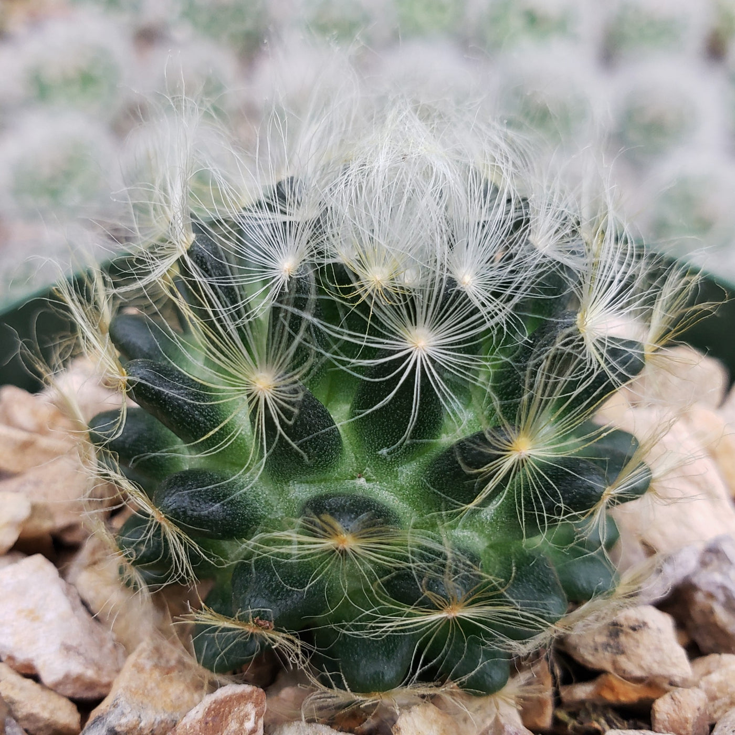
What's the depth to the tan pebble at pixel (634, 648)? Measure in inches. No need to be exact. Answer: 3 inches.
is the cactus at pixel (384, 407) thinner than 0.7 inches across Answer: No.
